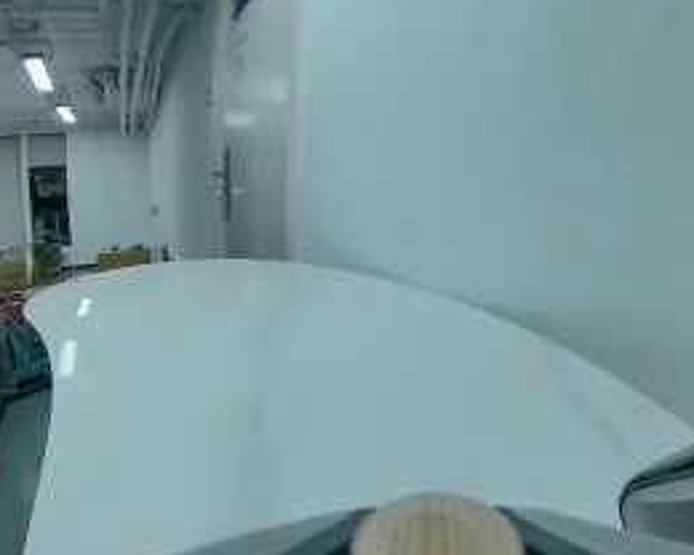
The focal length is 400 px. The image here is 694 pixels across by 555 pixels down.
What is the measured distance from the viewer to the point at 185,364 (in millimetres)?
400

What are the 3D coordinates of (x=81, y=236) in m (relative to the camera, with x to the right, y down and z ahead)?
(-2.950, -0.484, 4.261)

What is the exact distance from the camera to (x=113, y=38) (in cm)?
288.6

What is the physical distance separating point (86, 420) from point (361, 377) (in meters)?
0.234

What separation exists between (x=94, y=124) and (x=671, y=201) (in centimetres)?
512.9

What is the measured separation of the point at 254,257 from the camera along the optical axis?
1512 millimetres

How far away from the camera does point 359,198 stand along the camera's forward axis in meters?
0.838

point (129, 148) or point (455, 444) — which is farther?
point (129, 148)

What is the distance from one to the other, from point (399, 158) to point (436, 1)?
276 mm

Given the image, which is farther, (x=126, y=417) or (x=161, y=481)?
(x=126, y=417)

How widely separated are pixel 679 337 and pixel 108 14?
3.368m

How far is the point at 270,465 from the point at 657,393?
38.8cm

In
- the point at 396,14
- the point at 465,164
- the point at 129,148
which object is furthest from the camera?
the point at 129,148

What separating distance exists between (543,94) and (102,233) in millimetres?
4850

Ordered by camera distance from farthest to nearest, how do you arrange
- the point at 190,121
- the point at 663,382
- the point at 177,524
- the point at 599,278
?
the point at 190,121 → the point at 599,278 → the point at 663,382 → the point at 177,524

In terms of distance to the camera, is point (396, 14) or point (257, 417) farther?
point (396, 14)

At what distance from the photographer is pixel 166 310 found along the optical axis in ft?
1.906

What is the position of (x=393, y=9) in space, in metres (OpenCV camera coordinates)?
(0.071, -0.504, 0.690)

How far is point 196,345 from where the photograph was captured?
1.472ft

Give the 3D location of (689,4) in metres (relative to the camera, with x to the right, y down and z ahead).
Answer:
(0.325, -0.288, 0.276)

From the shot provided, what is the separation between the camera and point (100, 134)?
13.658 ft

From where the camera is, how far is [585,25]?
1.256 ft

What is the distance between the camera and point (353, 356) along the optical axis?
414mm
